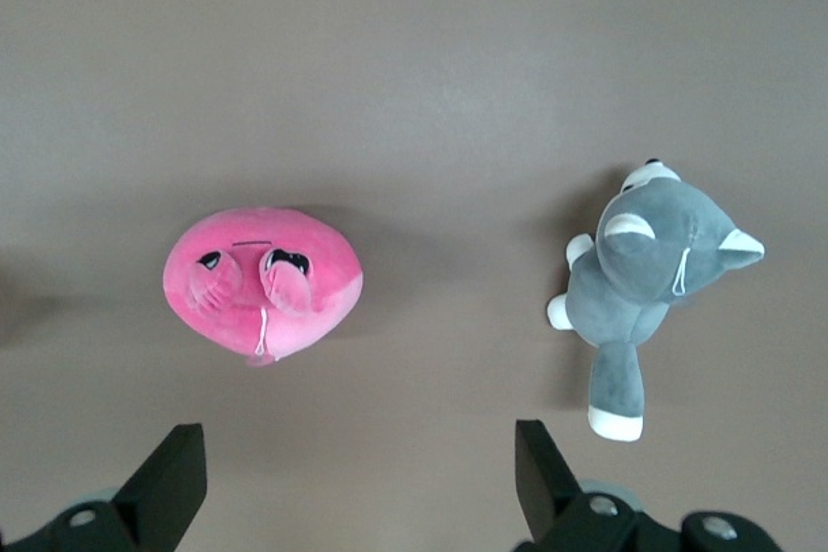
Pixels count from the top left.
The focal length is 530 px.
**Check the distance from my fingertips to the pink toy at 260,278. I need it in inches.**
roughly 12.0 inches

